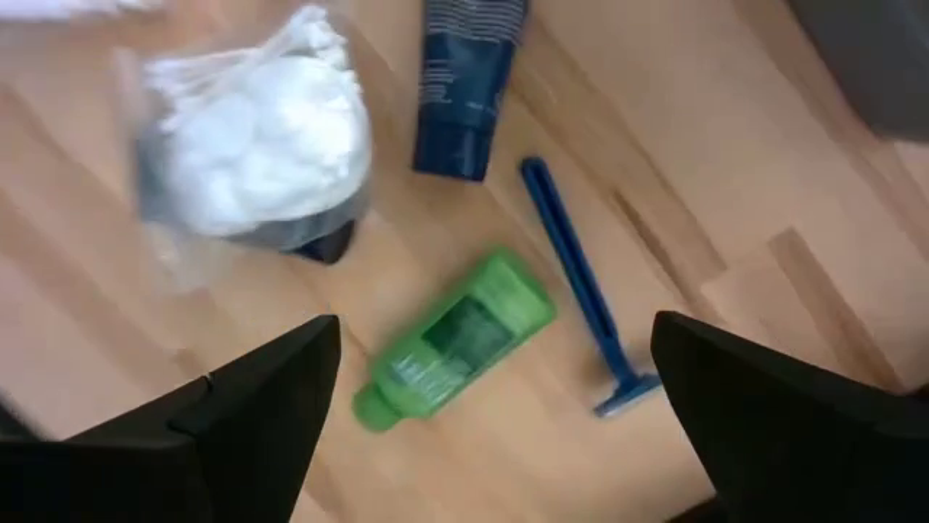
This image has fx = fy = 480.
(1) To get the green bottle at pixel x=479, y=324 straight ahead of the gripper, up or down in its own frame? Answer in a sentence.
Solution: Shift down.
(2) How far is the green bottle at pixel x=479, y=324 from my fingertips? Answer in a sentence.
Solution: The green bottle at pixel x=479, y=324 is 3.2 inches away.
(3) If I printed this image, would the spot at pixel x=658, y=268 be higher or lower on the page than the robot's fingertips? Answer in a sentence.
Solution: The spot at pixel x=658, y=268 is higher in the image.
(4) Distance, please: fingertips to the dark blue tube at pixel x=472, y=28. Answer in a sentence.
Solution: I estimate 4.5 inches.
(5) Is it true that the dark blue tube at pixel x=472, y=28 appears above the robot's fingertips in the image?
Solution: Yes.
